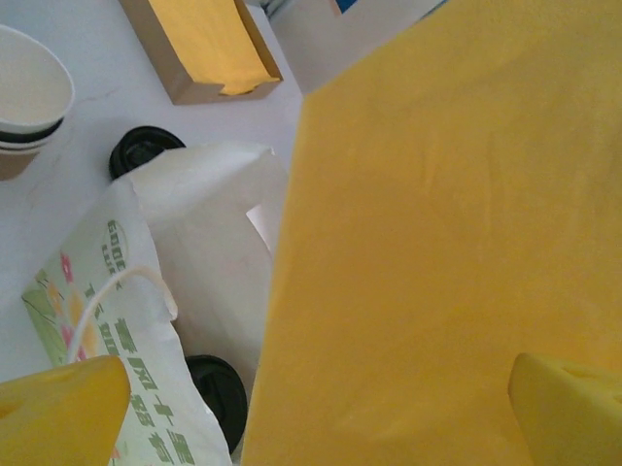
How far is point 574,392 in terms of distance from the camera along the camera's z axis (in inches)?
2.83

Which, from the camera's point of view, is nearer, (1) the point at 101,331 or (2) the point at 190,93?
(1) the point at 101,331

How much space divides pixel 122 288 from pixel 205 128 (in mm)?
440

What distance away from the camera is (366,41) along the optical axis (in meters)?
0.778

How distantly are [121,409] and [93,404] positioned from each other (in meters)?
0.013

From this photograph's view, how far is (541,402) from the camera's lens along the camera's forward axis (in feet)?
0.268

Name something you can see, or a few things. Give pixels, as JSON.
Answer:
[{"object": "close yellow paper", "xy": [428, 243]}]

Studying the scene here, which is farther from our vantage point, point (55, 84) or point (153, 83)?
point (153, 83)

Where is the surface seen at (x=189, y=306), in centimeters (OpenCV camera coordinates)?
(-12.3, 7.4, 38.4)

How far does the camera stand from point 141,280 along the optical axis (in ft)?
0.602

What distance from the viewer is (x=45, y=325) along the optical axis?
0.335m

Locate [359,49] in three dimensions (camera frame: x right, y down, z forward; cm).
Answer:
(9.9, -38.2, 79.1)

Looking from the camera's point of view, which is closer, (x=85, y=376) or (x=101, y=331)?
(x=85, y=376)

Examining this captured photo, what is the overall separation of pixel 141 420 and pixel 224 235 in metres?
0.146

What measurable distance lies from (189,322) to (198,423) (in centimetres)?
21.7

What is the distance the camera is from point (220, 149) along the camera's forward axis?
235 mm

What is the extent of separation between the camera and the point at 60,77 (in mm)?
312

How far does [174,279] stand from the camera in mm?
386
